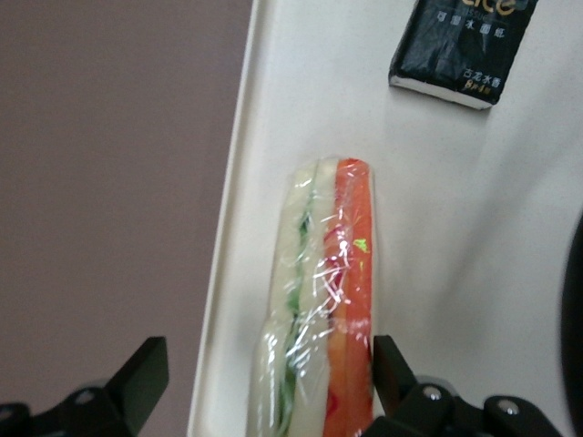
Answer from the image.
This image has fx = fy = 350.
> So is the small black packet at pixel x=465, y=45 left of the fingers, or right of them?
right
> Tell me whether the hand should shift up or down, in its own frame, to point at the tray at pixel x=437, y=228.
up
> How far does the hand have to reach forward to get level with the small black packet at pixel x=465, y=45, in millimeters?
approx. 23 millimeters
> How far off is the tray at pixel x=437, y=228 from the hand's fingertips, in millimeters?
approx. 114 millimeters
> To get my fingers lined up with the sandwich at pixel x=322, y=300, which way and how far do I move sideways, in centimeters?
right 2.2 centimeters
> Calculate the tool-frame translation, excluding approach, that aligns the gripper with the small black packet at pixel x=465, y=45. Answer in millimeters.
right 88 millimeters / up 132 millimeters
